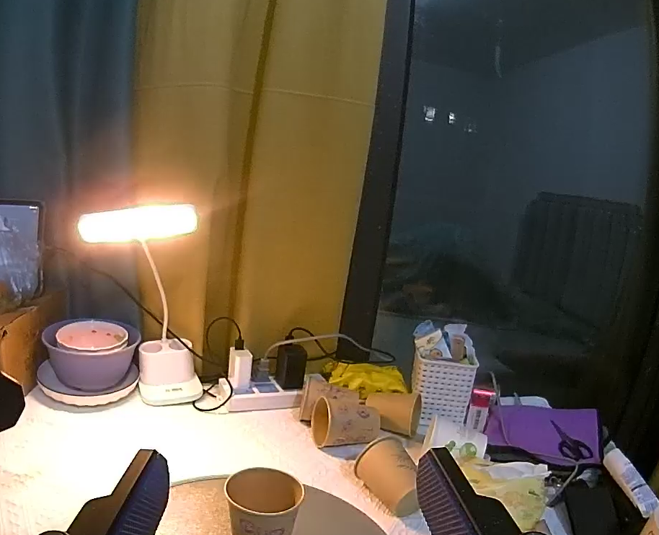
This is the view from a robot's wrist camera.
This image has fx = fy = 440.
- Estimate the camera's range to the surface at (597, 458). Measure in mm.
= 539
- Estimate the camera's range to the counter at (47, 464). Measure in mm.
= 425
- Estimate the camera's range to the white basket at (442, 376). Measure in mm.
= 675
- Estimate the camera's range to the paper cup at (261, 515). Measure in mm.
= 327
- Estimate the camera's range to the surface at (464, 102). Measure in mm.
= 812
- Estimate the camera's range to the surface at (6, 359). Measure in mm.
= 501
